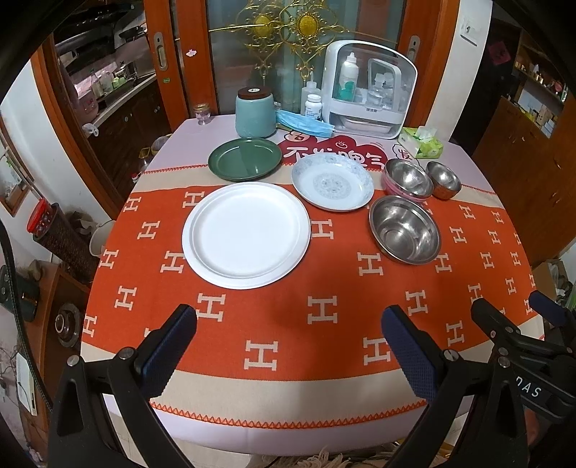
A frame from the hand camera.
> Judging by the image, how wide do you think the large white plate located at (247, 235) is?
230mm.
> how far is it the green plate located at (245, 158) to the large steel bowl located at (404, 229)
399mm.
> Distance, the small steel bowl located at (444, 180) to the large white plate located at (247, 235)?
517mm.
> depth check: the teal jar vs the large steel bowl located at (404, 229), which is farther
The teal jar.
> From the camera's point of view, which is nearer: the small steel bowl located at (444, 180) or the blue face mask?
The small steel bowl.
